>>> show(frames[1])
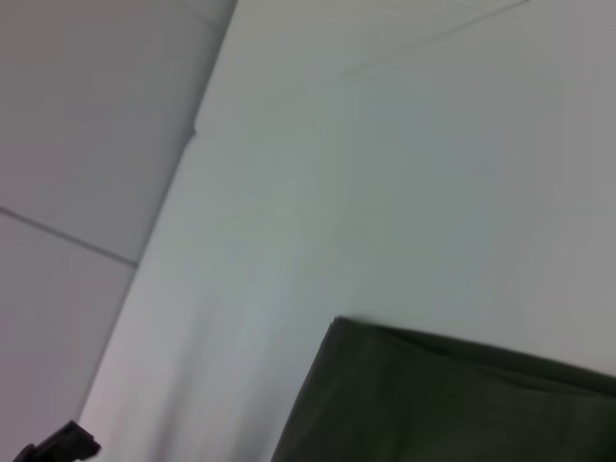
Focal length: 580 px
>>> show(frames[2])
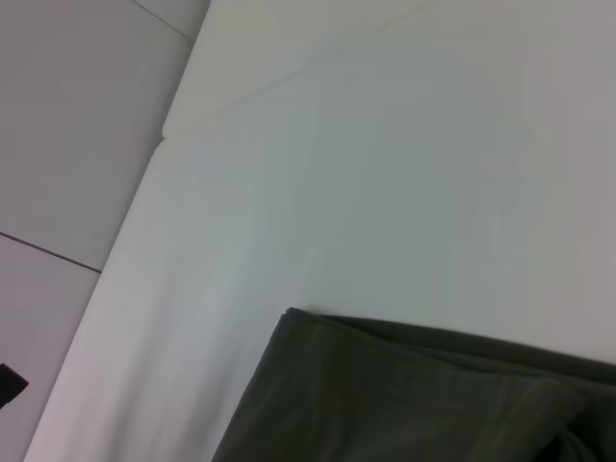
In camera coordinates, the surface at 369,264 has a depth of 373mm.
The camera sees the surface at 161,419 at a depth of 514mm.
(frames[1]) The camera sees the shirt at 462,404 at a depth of 327mm.
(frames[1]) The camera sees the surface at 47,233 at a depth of 794mm.
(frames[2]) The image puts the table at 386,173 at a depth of 400mm.
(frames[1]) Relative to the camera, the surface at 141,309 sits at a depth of 780mm.
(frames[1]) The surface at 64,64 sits 806mm from the camera.
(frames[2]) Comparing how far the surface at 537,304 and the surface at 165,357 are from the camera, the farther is the surface at 165,357.
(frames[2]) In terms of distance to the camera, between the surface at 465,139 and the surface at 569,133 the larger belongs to the surface at 465,139.
